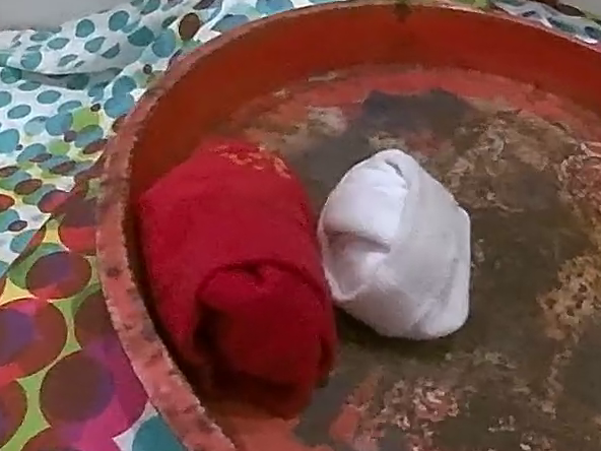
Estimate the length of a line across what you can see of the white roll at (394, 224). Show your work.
True size ~ 6.2 cm
Edges: (394, 149), (394, 337)
Size in the image = 337 - 149 = 188 px
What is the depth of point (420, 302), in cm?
18.9
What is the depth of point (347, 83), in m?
0.313
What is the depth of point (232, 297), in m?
0.156
